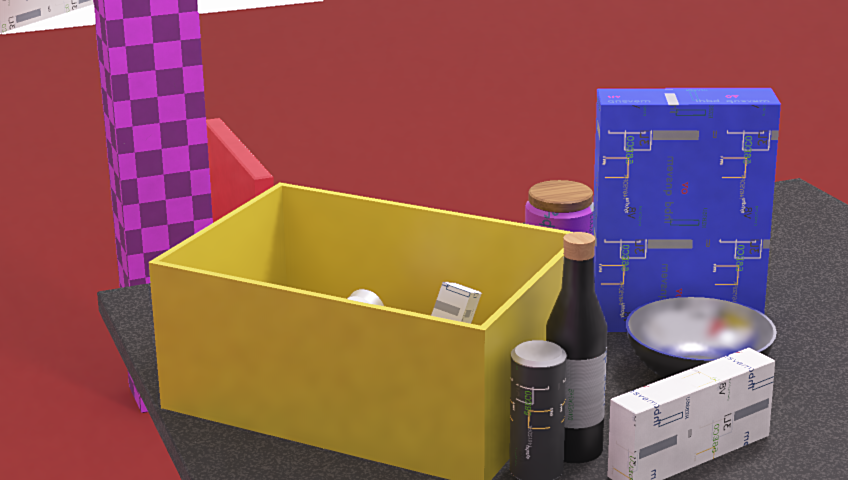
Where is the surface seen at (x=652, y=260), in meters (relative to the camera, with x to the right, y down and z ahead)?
(0.263, 0.024, 1.803)

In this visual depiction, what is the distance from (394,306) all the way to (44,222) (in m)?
2.517

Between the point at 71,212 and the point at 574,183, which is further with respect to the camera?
the point at 71,212

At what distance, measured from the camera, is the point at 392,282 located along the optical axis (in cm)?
179.9

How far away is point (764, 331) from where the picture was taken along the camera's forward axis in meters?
1.742

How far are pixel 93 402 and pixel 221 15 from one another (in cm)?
318.6

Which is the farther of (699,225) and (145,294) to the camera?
(145,294)

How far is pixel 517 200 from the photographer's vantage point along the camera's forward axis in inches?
166.96

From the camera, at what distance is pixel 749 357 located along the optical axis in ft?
5.194

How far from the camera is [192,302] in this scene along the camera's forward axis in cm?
160.8

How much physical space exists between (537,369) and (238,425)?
0.350m

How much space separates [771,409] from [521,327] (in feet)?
1.022

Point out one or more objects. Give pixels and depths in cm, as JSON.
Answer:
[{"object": "bottle", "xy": [581, 348], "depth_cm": 151.5}, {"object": "box", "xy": [690, 417], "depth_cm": 152.7}]

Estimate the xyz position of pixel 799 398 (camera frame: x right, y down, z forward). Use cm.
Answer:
(40.4, 17.0, 168.4)

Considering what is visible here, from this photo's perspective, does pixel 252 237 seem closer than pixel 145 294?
Yes

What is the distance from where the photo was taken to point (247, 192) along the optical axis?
3.627 m

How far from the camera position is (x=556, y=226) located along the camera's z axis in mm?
1907

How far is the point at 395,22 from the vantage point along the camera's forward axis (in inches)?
236.87
